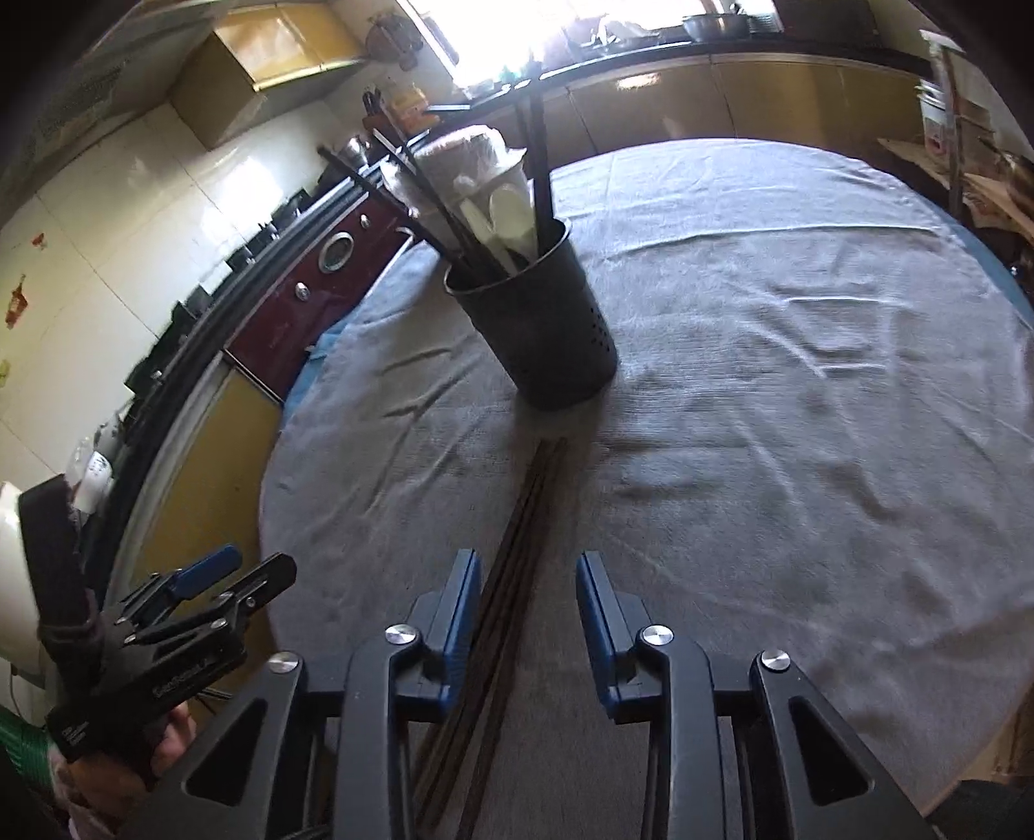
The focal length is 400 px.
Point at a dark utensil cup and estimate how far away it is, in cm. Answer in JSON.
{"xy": [540, 319], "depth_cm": 20.5}
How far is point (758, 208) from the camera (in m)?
0.29
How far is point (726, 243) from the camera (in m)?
0.28
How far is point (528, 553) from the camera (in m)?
0.21
